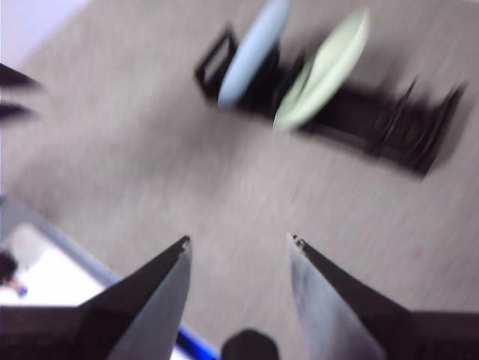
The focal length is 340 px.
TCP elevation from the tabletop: 14.3 in
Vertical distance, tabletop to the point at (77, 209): 0.0 in
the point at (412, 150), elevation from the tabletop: 0.9 in
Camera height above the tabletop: 19.4 in
